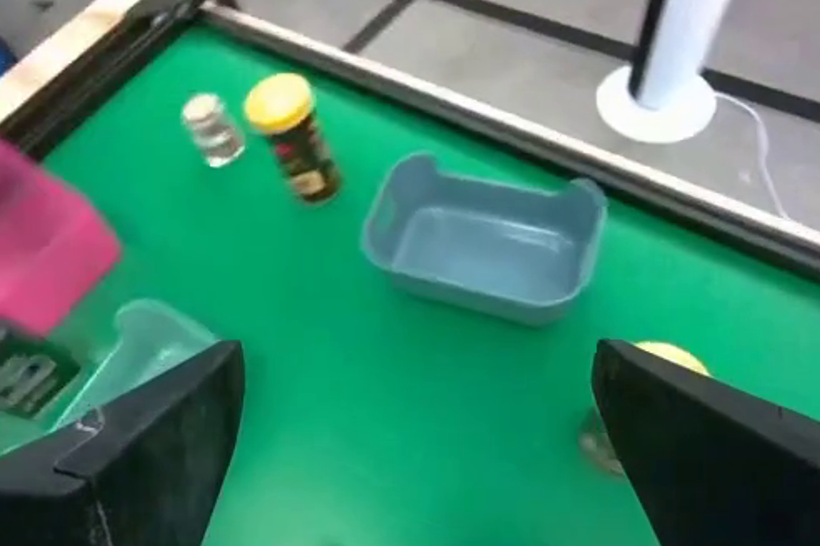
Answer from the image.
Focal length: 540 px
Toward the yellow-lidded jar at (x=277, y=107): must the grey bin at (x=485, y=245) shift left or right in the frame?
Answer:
left
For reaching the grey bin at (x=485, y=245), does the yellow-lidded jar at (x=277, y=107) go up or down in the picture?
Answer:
down
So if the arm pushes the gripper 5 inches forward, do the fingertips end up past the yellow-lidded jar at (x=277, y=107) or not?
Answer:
nope
